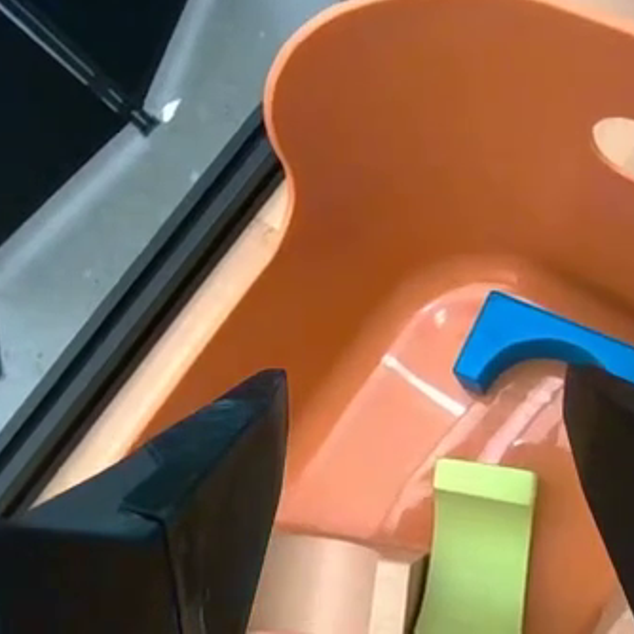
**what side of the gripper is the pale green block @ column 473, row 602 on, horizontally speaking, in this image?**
right

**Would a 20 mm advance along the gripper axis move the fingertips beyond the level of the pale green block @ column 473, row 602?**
no

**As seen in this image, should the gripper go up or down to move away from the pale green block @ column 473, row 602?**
up

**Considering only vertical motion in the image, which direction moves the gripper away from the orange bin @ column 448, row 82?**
down

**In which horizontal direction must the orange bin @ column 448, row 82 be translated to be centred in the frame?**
left

